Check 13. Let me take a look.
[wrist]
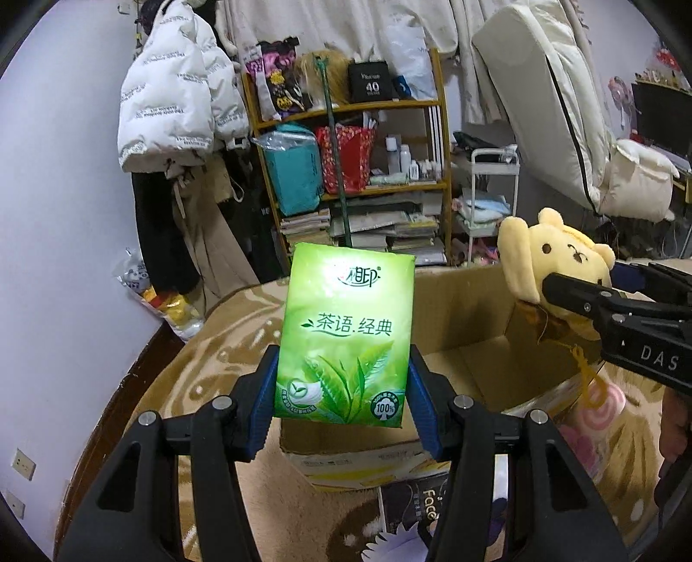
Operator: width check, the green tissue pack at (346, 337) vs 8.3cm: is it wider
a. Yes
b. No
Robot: b
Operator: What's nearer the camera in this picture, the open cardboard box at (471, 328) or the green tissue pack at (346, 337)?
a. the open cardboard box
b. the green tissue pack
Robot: b
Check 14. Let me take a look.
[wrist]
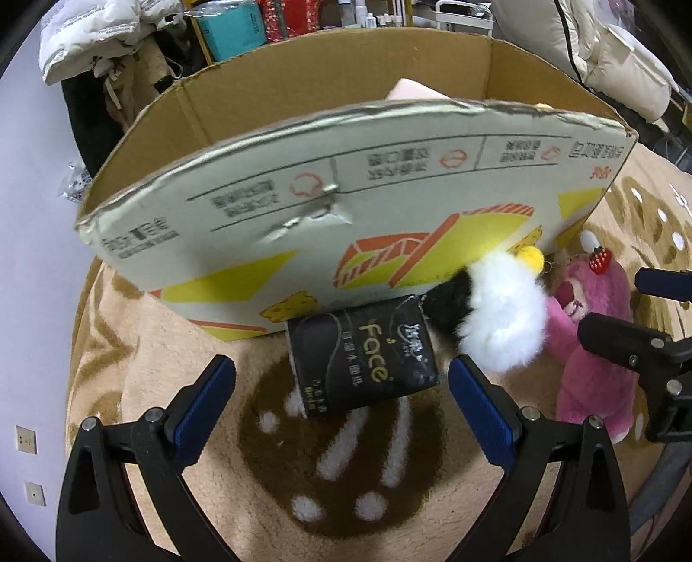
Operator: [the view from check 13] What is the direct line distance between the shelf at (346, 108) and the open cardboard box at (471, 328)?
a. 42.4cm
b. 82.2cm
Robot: b
